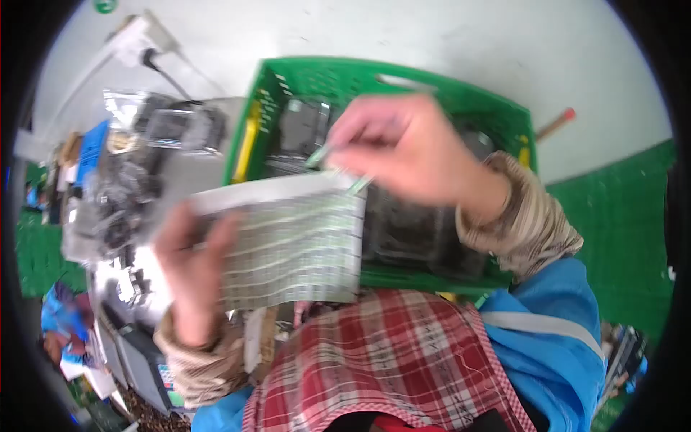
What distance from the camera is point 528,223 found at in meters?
0.150

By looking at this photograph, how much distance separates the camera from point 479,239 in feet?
0.630

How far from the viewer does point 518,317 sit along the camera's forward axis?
138 millimetres

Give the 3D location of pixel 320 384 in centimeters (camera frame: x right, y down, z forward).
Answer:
(-2.1, 14.9, 15.3)

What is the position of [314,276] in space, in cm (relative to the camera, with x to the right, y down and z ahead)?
(-4.3, 8.7, 31.1)

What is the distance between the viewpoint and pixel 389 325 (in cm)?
21.5

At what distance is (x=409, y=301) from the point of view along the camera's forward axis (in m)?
0.249

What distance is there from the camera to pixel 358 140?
17.5cm

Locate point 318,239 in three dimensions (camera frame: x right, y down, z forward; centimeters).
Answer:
(-3.5, 3.1, 29.4)

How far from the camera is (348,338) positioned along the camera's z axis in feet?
0.744

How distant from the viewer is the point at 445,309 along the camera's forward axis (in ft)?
0.688

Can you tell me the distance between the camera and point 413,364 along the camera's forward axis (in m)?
0.169
